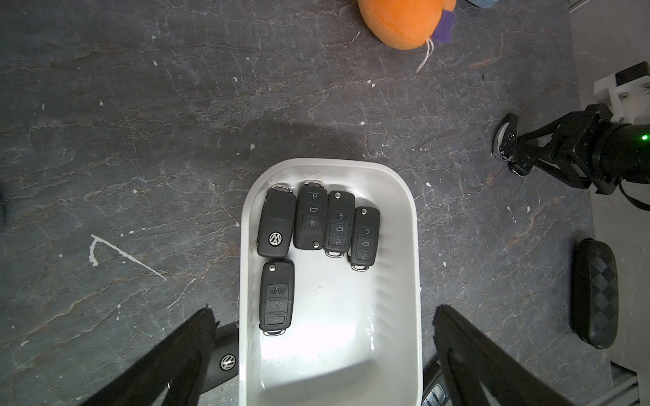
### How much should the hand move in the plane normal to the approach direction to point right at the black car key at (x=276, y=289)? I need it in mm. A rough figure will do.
47 mm left / 89 mm down

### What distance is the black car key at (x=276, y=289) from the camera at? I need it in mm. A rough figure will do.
about 221 mm

